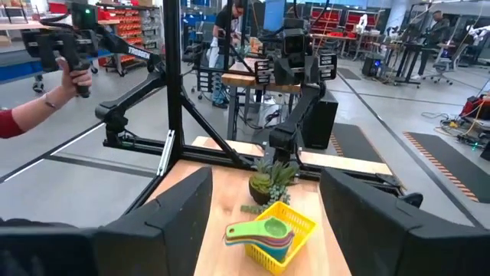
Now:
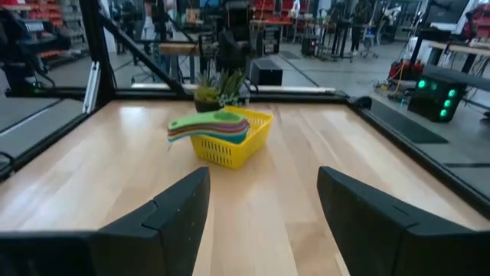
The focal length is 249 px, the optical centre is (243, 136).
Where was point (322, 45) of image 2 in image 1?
[386, 66]
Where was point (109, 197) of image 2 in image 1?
out of view
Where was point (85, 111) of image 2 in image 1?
[159, 174]
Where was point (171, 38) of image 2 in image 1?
[233, 66]
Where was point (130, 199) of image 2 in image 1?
out of view
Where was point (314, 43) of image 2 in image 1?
[377, 63]
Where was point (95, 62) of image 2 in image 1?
[171, 130]
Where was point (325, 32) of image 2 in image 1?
[392, 53]
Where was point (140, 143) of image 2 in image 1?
hidden
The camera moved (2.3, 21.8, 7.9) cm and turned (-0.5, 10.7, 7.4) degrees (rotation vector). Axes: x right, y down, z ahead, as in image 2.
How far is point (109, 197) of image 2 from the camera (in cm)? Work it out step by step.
In image 1: out of view, so can't triangulate
Depth by eye ≈ 35.7 cm
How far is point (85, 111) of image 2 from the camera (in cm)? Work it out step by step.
In image 1: (159, 174)
Lens distortion: small
Corrected for the turn = (159, 174) rotated by (0.5, -10.7, -7.4) degrees = (110, 189)
Disparity in y = 189 − 111 = 78 px
Pixels from centre = 189 − 136 = 53 px
Depth = (focal length × move down − pixels from centre × move ahead) / disparity = (249 × 21.8 − 53 × 7.9) / 78 = (5428.2 − 418.7) / 78 = 5009.5 / 78 = 64.2 cm
